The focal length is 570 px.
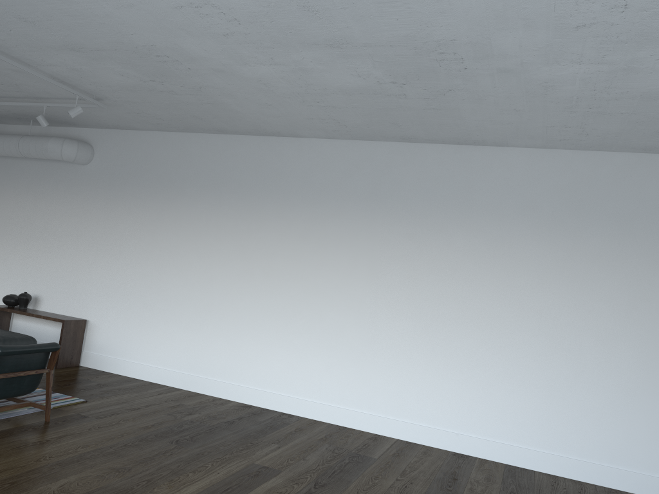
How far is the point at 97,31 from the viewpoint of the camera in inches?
173

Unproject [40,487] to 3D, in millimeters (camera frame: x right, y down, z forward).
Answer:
(-1853, 1547, 3663)

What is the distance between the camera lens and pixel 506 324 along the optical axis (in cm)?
584

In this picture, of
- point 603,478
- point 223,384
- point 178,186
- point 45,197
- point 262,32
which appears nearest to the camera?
point 262,32

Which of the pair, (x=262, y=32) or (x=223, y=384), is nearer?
(x=262, y=32)

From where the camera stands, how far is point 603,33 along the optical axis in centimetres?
335

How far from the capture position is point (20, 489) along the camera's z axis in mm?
3594

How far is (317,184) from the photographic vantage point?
22.0 feet

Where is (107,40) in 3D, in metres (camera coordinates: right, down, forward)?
(-1.77, -1.65, 4.55)

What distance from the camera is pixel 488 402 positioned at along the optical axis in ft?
19.1

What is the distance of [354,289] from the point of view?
6.43m

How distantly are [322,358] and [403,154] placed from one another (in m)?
2.48

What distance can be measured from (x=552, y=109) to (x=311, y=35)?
215 centimetres

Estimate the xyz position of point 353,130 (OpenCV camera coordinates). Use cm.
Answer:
(26, -127, 620)

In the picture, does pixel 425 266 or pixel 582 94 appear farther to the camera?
pixel 425 266

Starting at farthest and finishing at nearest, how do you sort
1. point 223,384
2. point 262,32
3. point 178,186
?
point 178,186
point 223,384
point 262,32

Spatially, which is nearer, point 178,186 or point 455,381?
point 455,381

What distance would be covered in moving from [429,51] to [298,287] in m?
3.45

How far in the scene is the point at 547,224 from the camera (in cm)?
581

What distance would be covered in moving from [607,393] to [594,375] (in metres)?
0.20

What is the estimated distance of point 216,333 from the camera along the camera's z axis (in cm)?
697

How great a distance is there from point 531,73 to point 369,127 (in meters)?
2.19

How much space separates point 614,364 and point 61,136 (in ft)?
24.9
